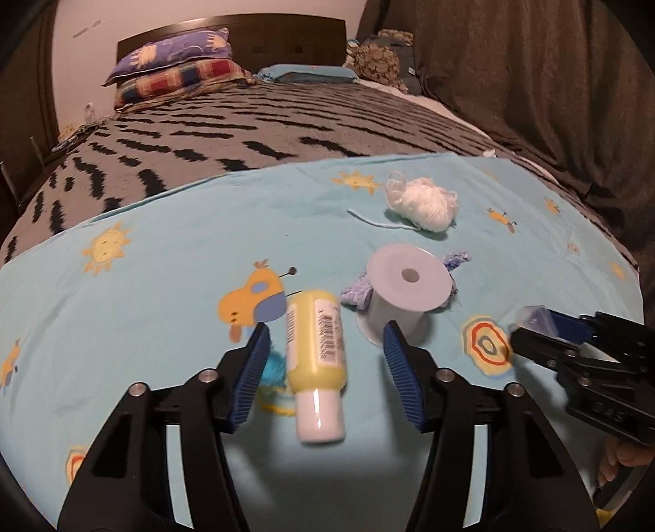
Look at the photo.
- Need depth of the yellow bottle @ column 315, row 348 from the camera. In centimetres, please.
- 11.6 cm.
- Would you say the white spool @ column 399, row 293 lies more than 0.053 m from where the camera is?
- Yes.
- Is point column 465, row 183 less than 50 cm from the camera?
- Yes.
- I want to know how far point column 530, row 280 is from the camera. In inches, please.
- 7.3 in.
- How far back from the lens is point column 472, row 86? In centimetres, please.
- 78.4 cm.
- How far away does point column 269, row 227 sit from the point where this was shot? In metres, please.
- 0.211 m.
